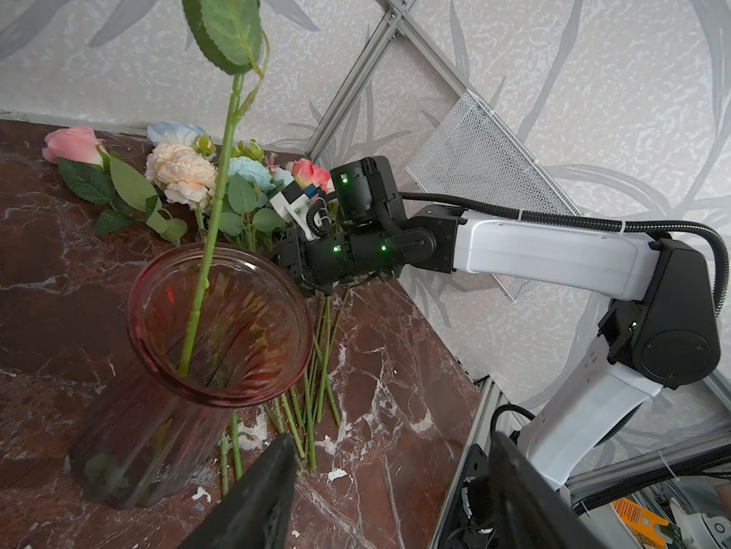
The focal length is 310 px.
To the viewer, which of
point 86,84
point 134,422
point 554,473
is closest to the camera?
point 134,422

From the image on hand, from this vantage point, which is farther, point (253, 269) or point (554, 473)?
point (554, 473)

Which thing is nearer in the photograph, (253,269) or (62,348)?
(253,269)

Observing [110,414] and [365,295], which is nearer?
[110,414]

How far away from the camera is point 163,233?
1.369 feet

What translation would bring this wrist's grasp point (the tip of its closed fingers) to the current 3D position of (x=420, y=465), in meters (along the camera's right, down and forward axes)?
(0.079, 0.228, 0.381)

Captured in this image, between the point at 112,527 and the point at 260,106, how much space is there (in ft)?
2.160

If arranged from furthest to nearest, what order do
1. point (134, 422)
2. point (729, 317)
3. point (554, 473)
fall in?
point (729, 317), point (554, 473), point (134, 422)

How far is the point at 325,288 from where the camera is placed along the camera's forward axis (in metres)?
0.419

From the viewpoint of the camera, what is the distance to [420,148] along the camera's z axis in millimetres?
726

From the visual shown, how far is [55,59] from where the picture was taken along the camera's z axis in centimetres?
42.0

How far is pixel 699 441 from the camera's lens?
544 mm

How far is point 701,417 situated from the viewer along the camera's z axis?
542 mm

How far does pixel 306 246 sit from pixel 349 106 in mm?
551

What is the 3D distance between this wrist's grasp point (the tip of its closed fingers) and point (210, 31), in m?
0.178

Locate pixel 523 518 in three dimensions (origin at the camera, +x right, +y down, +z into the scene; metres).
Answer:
(0.036, 0.052, 0.067)

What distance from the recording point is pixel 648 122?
49.8cm

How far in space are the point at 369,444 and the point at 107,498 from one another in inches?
11.28

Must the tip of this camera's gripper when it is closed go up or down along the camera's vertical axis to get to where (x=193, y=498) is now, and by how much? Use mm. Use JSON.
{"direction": "down", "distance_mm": 145}

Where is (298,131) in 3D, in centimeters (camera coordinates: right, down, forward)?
(-16.6, -34.0, 79.5)

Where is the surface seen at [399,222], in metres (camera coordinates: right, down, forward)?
(0.042, -0.058, 0.362)

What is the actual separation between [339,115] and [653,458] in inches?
39.89

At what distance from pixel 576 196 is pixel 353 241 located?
49.4cm

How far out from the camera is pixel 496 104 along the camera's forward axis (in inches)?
24.49

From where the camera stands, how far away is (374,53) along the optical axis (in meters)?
0.712

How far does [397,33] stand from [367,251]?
0.584 meters

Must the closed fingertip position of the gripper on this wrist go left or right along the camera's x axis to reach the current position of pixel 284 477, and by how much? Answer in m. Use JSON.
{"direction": "left", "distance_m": 0.030}
